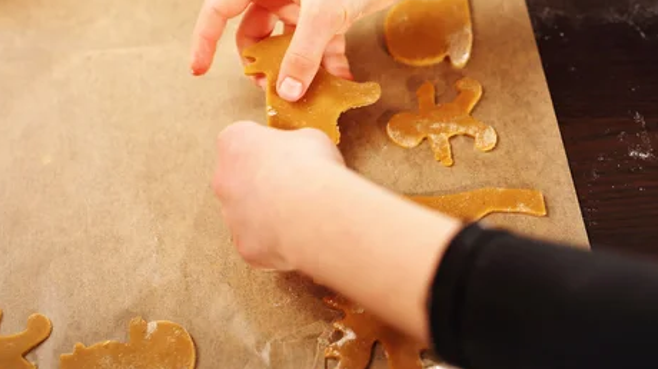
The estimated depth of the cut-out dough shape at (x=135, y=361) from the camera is 654 mm.
